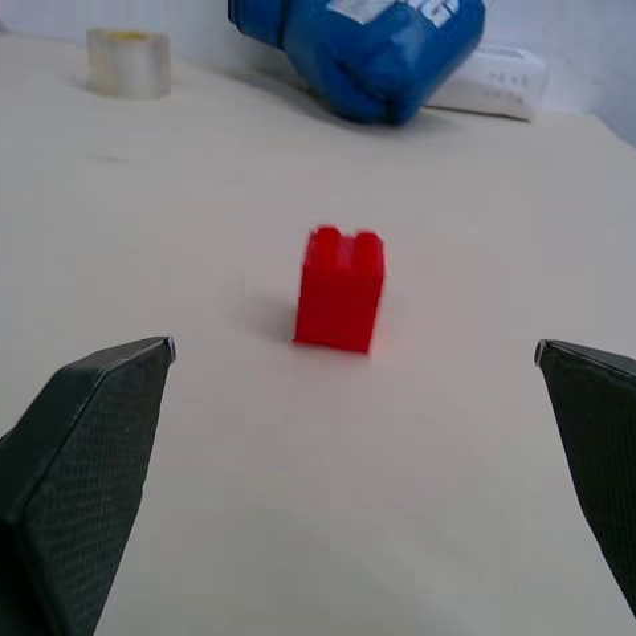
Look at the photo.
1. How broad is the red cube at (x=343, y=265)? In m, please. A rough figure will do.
Close to 0.03m.
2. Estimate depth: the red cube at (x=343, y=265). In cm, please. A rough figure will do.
The camera is 21cm from the red cube at (x=343, y=265).
